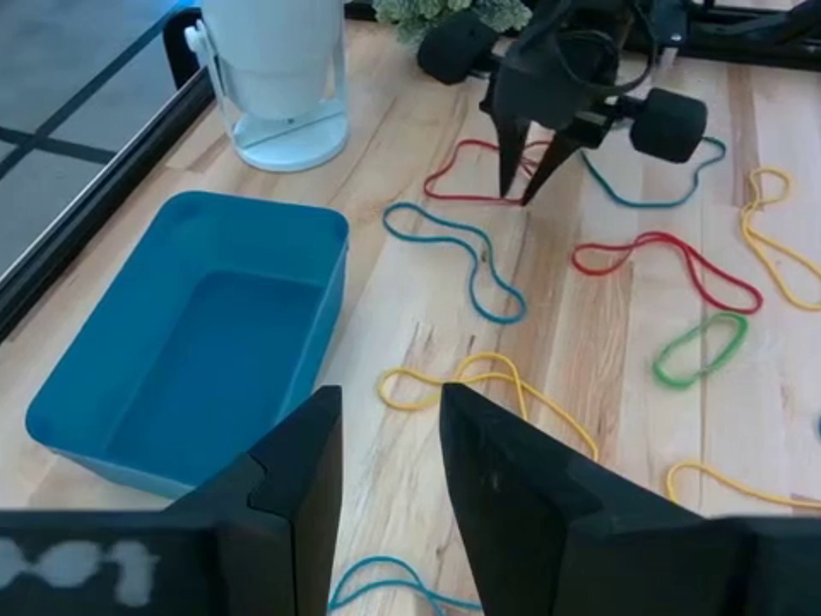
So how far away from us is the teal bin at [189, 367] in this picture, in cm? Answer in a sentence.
The teal bin at [189, 367] appears at a camera distance of 36.3 cm.
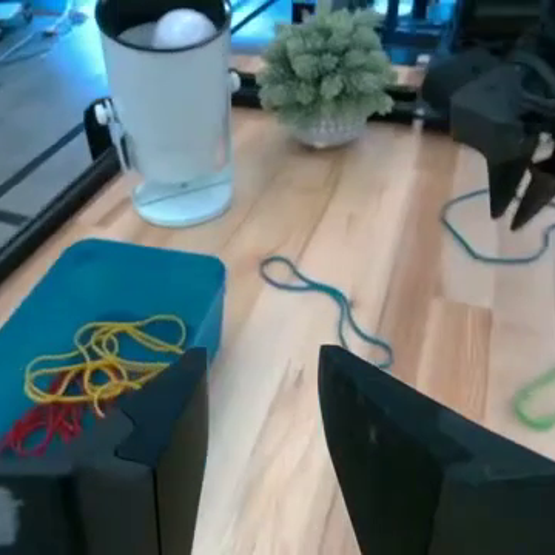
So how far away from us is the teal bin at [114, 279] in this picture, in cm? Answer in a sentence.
The teal bin at [114, 279] appears at a camera distance of 39.5 cm.
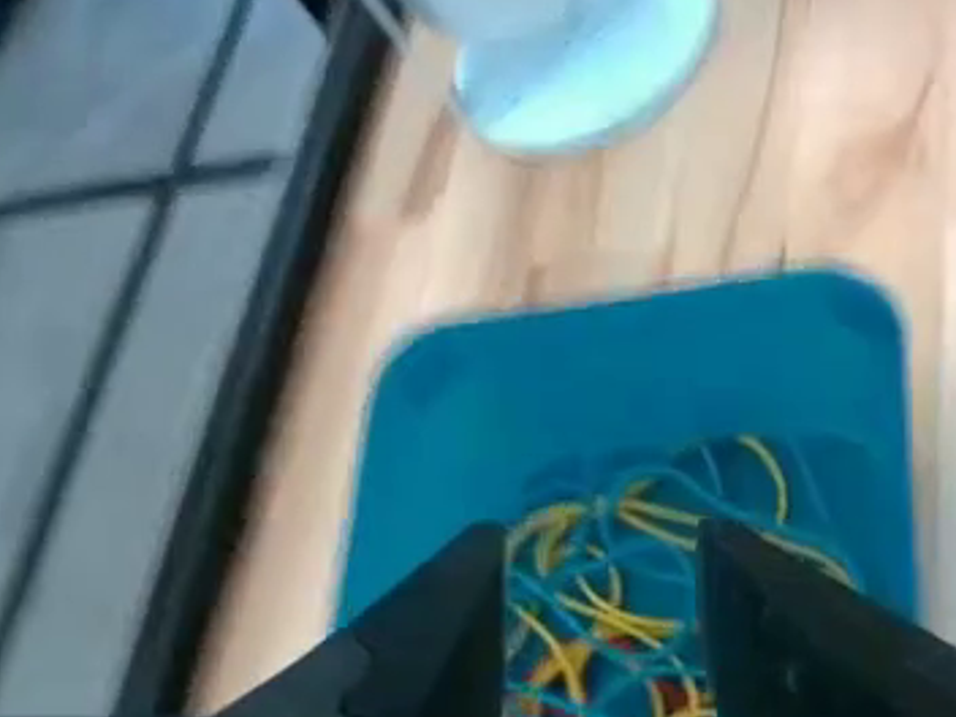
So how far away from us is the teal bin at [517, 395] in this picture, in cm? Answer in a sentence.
The teal bin at [517, 395] appears at a camera distance of 24.1 cm.
